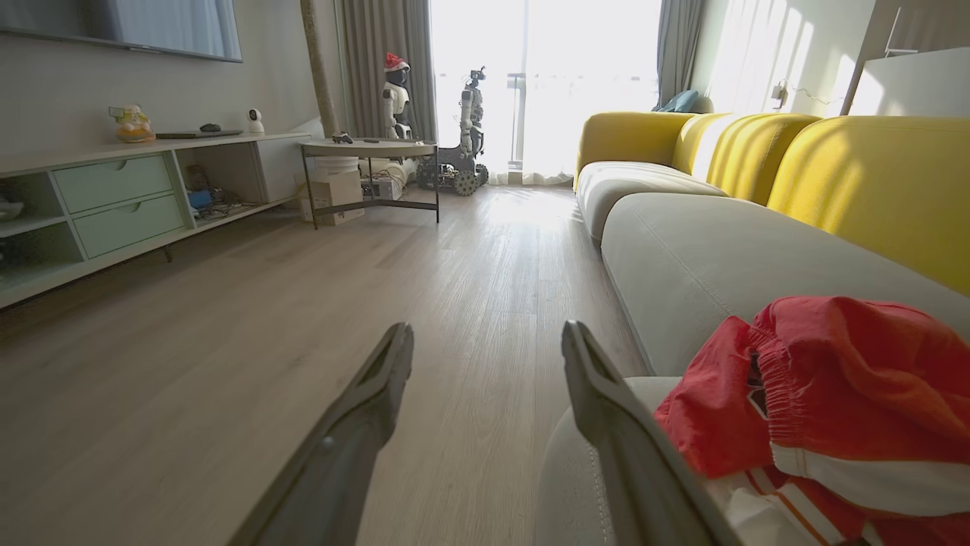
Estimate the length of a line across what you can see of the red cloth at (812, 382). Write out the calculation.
Actual size ≈ 12.3 cm
Opposite edges: (812, 297), (812, 503)
Size in pixels = 503 - 297 = 206 px
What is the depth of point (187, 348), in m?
1.091
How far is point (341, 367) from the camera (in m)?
1.011
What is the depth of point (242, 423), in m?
0.822
